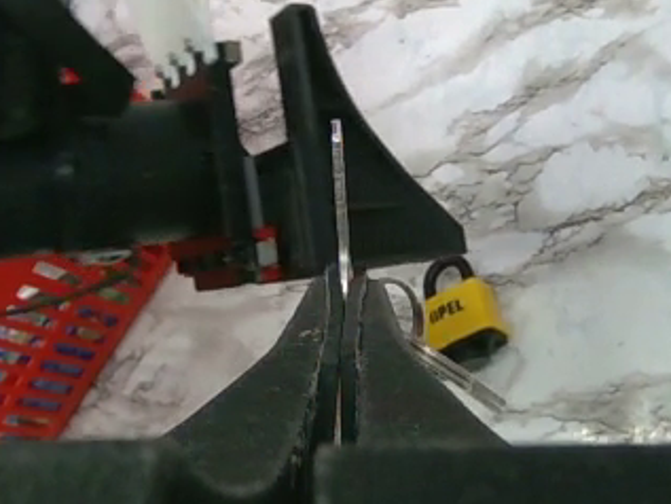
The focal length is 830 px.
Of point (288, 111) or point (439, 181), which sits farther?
point (439, 181)

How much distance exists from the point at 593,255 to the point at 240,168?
0.230m

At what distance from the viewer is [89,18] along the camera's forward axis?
0.811 meters

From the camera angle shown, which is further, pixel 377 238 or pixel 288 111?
pixel 377 238

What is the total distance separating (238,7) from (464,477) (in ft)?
2.293

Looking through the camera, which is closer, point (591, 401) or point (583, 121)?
point (591, 401)

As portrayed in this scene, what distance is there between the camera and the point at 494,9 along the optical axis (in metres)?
0.547

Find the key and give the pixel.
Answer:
(337, 189)

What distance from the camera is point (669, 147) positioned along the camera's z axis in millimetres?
450

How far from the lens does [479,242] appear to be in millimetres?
497

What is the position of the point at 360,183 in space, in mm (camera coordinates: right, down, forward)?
(10, -27, 324)

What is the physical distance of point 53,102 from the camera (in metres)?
0.266

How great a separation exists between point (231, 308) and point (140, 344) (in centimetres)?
8.4

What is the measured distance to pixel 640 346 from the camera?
0.427m

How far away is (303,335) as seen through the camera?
116 millimetres

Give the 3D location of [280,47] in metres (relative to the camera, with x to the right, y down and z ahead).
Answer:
(-0.020, -0.077, 0.308)

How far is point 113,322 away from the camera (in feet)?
2.010

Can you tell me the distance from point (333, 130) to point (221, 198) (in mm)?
54
